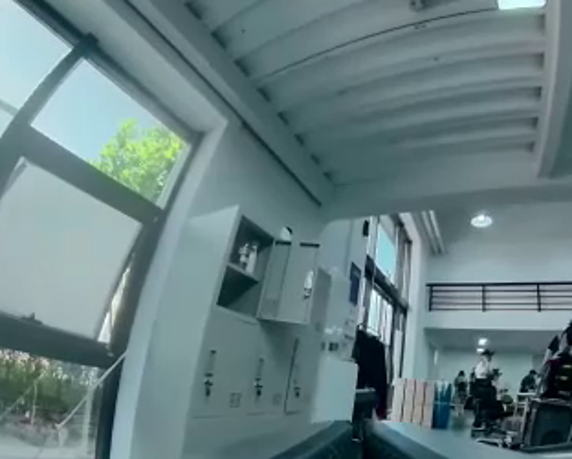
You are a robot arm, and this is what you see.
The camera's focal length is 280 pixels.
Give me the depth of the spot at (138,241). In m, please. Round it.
1.78 meters from the camera.
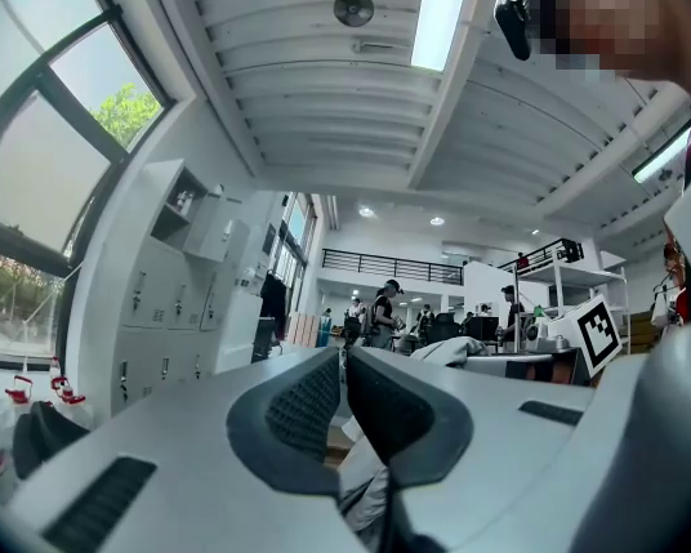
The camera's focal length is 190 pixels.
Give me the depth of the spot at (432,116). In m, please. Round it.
1.30 meters from the camera.
